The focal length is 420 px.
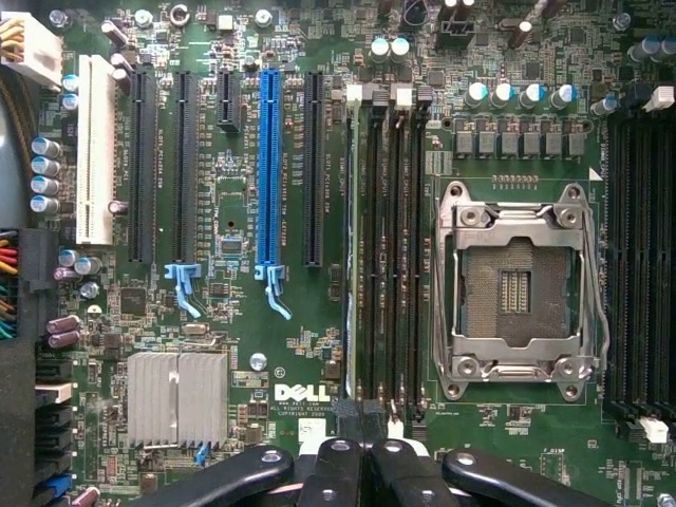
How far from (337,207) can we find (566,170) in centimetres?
11.1

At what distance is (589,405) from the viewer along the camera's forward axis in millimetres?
198

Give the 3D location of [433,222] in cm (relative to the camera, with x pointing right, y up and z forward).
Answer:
(4.6, 1.7, 19.8)

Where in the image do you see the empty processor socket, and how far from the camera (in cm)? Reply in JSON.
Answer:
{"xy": [515, 287], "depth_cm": 19.6}

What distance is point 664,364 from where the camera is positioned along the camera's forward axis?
0.195m

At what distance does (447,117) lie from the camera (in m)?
0.199

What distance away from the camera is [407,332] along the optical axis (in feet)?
0.645

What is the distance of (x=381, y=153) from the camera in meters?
0.197

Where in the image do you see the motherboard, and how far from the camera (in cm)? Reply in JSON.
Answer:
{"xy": [317, 317], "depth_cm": 20.0}

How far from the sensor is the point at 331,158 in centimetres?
20.0

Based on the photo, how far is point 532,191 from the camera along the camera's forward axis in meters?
0.198

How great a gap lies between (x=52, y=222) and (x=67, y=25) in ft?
0.318

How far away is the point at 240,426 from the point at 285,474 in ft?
0.412

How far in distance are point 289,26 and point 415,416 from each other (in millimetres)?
194

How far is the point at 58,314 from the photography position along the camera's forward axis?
0.658ft

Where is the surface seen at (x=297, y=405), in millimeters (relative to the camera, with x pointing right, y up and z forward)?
(-19, -71, 200)
